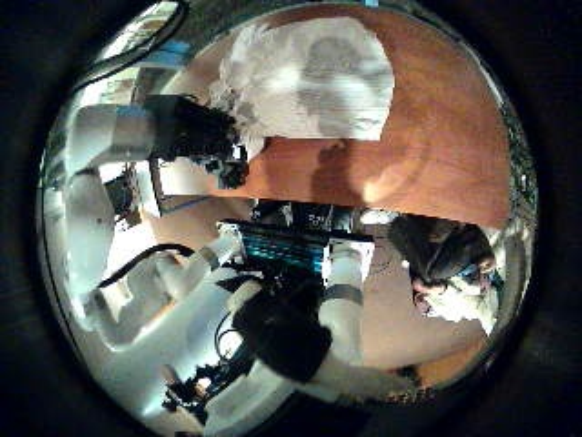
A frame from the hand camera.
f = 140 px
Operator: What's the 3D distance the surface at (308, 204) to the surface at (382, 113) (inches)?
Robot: 23.9 inches
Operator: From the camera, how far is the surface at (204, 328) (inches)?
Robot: 13.2 inches
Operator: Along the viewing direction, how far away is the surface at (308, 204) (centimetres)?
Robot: 77.5 centimetres
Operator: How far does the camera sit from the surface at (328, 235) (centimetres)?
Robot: 39.1 centimetres
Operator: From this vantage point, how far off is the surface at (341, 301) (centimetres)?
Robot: 23.3 centimetres
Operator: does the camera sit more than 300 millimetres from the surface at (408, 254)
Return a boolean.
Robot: true
